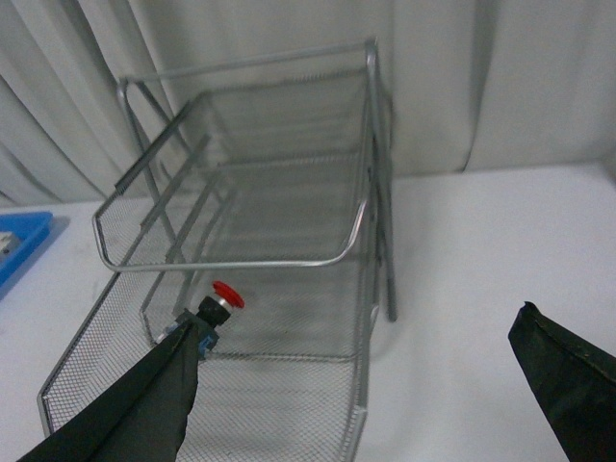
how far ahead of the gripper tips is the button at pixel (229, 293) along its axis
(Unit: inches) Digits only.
7.9
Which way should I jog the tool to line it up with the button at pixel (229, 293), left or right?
left
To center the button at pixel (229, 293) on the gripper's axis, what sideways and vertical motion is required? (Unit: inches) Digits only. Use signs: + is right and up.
(-3.2, -5.9)
